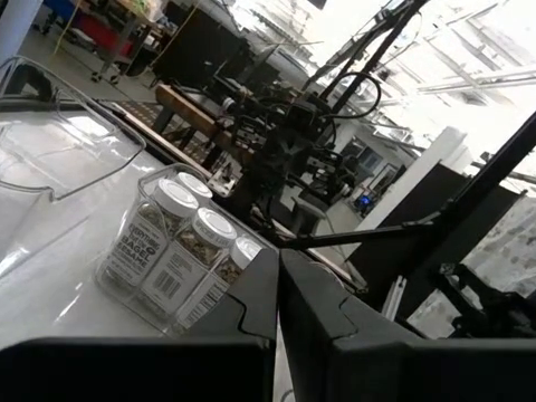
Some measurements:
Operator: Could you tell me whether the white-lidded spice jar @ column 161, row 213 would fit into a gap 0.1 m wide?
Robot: yes
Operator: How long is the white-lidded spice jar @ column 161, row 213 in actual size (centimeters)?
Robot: My estimate is 11.3 cm.
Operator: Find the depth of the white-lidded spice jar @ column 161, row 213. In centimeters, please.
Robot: It's about 33.6 cm away.
